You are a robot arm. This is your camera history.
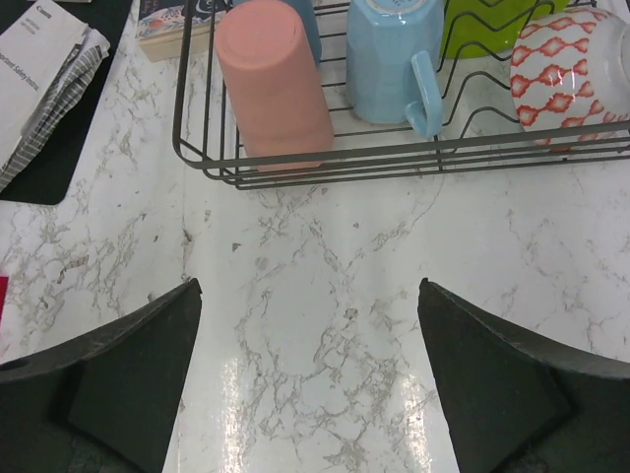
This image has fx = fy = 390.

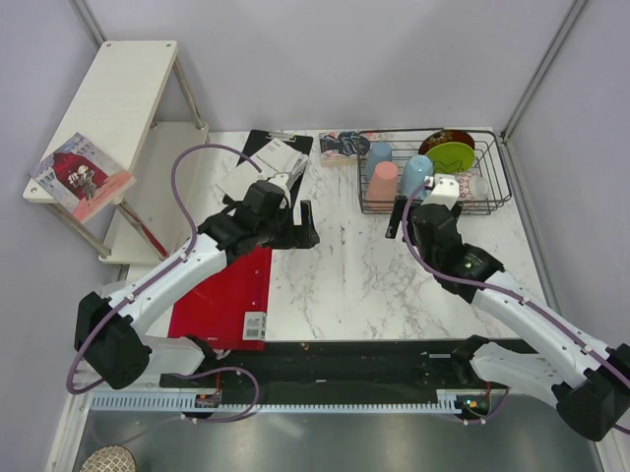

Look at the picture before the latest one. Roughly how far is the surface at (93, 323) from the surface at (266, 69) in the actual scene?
Around 291 mm.
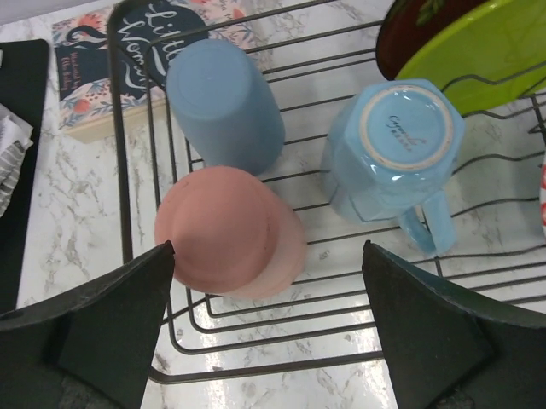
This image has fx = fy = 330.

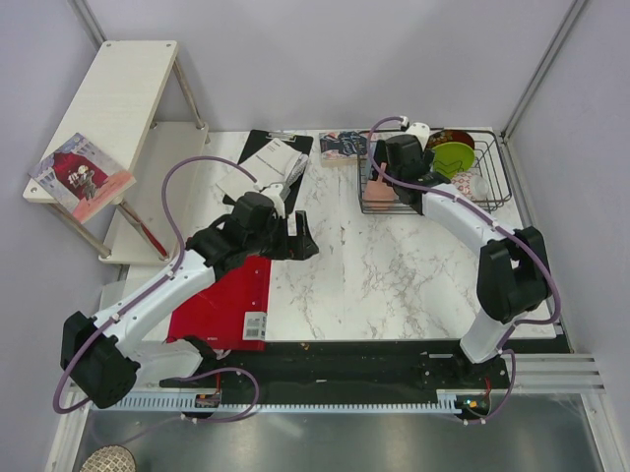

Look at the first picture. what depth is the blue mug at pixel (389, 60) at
Around 290 mm.
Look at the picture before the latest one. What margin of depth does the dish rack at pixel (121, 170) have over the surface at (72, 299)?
Around 121 mm.
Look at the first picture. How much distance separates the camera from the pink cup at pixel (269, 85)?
Around 263 mm.
